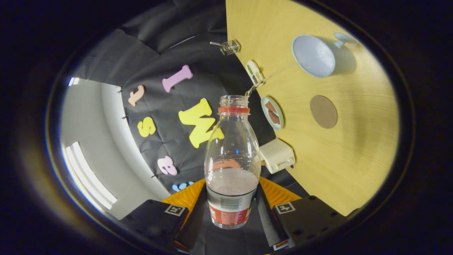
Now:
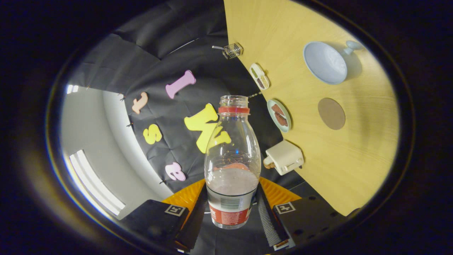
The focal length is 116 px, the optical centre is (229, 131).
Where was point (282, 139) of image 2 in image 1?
[275, 137]
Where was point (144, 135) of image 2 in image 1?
[138, 128]
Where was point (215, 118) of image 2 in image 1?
[209, 113]
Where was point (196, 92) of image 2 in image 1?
[192, 87]
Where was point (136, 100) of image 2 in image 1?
[132, 93]
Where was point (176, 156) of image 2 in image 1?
[168, 150]
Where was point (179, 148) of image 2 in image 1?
[172, 142]
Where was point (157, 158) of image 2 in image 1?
[150, 151]
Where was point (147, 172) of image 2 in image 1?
[140, 165]
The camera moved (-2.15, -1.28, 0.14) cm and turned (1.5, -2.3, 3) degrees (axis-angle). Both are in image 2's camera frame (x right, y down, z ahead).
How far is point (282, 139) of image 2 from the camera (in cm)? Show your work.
Match in image 1: (275, 137)
Lens distortion: small
Corrected for the turn = (275, 137) rotated by (-1.5, 2.3, -3) degrees = (281, 138)
Disparity in x = 281 - 282 = -1 px, too small to triangulate
Estimated depth: about 79.0 cm
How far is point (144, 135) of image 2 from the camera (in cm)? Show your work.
Match in image 1: (138, 128)
Lens distortion: too large to triangulate
Estimated depth: about 106.5 cm
